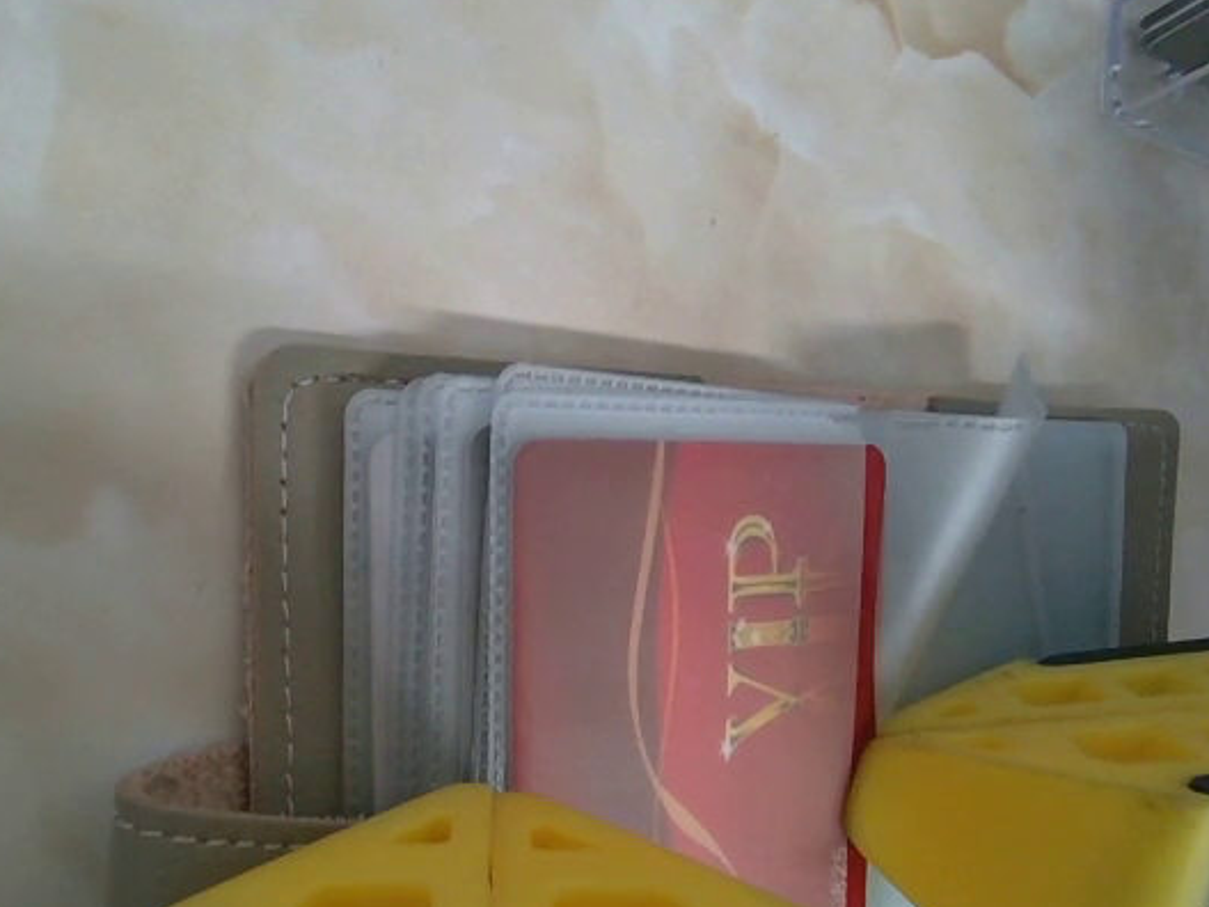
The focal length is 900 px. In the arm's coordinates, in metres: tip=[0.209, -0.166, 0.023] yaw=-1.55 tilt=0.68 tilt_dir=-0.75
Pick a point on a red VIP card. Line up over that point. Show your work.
Red VIP card: pixel (683, 637)
Where the gripper would land: (436, 801)
Error right in the picture: about 0.024 m
Error up in the picture: about 0.019 m
Picture right, in the arm's axes = (cos(yaw), sin(yaw)) = (cos(-1.55), sin(-1.55)) = (0.021, -1.000)
Picture up, in the arm's axes = (-sin(yaw), cos(yaw)) = (1.000, 0.021)
Move = error right * picture right + error up * picture up = 0.024 * (0.021, -1.000) + 0.019 * (1.000, 0.021) = (0.020, -0.024) m
Target = tip + move = (0.209, -0.166) + (0.020, -0.024) = (0.229, -0.190) m
Length of the move = sqrt(0.020^2 + (-0.024)^2) = 0.031 m
Already lined up (within 0.02 m)? 0.031 >= 0.02, so no
